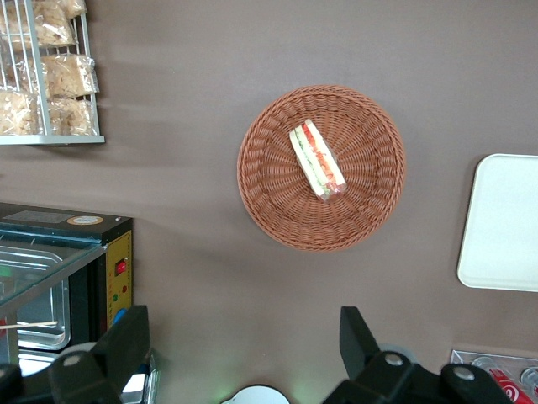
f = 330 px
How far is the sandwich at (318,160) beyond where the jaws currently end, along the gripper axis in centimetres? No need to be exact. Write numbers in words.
thirty-eight centimetres
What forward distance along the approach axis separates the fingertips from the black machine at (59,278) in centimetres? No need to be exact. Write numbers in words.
twenty-seven centimetres
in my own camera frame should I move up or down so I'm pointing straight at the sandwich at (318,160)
up
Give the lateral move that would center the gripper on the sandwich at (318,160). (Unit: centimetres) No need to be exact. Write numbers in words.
right nine centimetres
